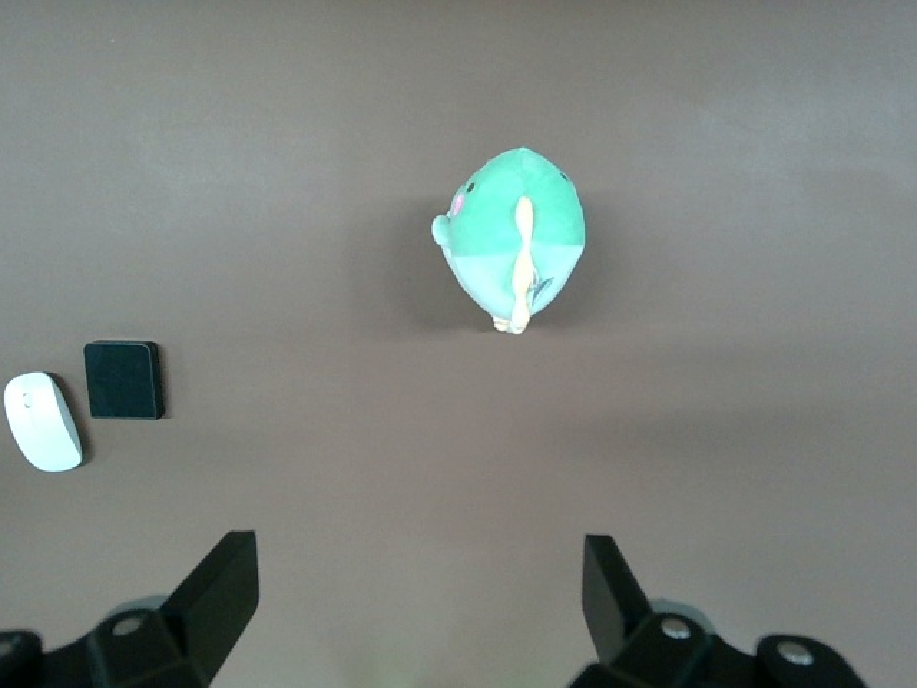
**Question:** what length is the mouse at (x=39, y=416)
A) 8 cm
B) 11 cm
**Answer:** B

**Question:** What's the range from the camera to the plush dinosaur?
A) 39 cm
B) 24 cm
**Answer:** A

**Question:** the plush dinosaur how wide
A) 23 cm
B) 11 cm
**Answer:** B

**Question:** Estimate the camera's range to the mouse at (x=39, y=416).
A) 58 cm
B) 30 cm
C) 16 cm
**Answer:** A

